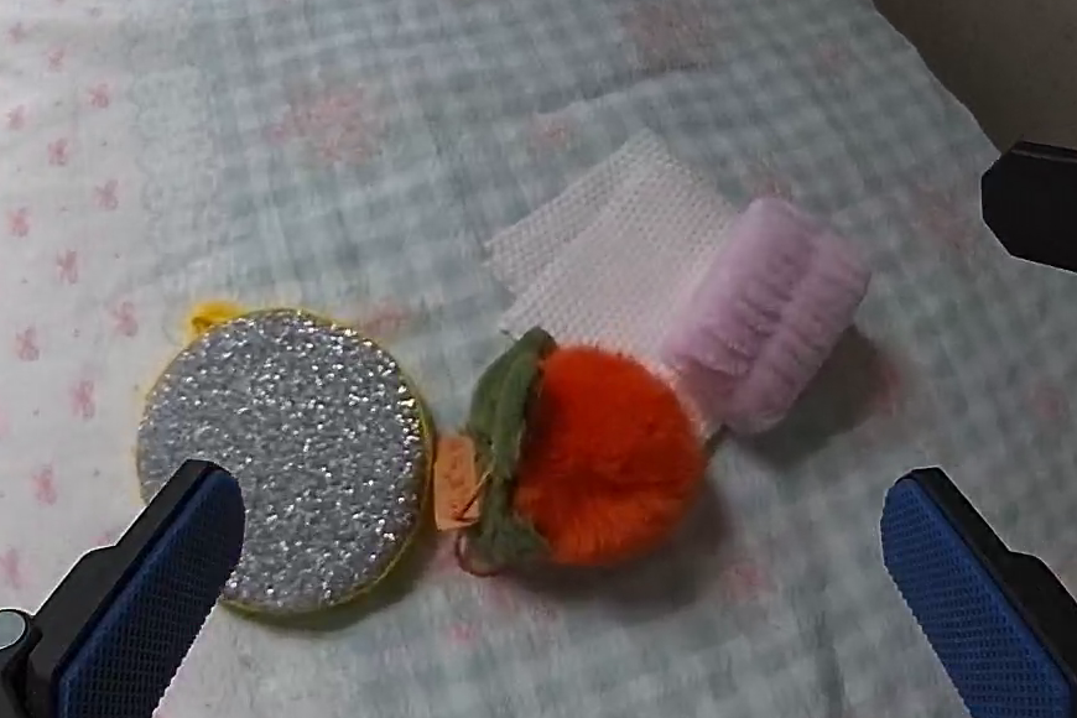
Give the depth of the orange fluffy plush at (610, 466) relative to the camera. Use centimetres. 21.3 centimetres
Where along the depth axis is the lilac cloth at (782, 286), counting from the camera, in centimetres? 25.1 centimetres
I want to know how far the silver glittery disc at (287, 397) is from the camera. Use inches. 9.6 inches
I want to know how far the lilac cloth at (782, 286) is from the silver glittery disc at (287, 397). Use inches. 6.8 inches
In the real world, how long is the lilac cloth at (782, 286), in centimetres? 7.6 centimetres
